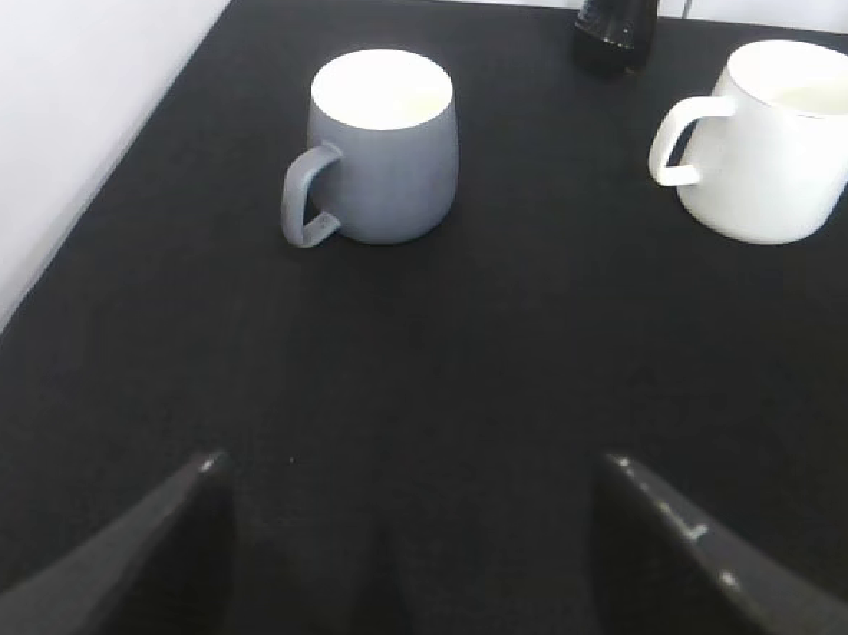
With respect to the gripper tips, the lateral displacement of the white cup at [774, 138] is 0.195 metres to the right.
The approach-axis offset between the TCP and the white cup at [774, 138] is 0.285 metres.
